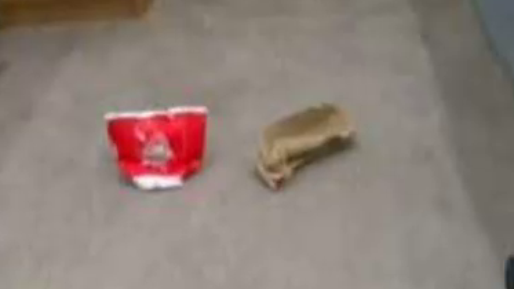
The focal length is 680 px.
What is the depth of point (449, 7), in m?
1.55
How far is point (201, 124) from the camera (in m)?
1.11
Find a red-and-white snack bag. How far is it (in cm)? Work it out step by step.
Pixel: (159, 146)
Endpoints: (116, 153), (205, 145)
Size in the image = sqrt((205 - 116)^2 + (153 - 145)^2) = 89 px
Real size: about 14.6 cm
Distance = focal length * real size / size in the image = 680 * 14.6 / 89 = 111.6 cm
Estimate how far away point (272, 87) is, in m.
1.34
